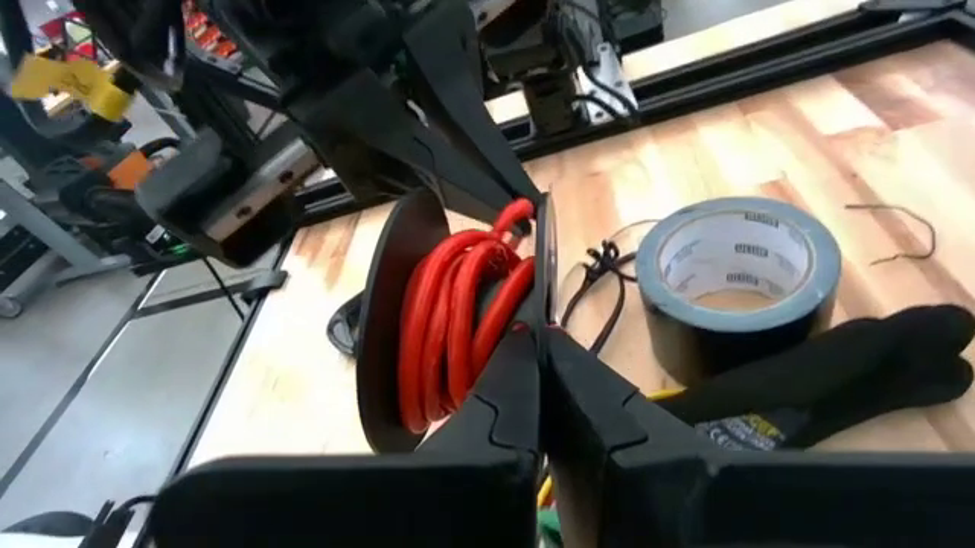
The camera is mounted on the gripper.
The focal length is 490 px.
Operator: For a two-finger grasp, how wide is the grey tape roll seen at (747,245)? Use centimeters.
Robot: roughly 10.3 cm
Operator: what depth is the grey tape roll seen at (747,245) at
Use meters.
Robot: Its depth is about 0.316 m.
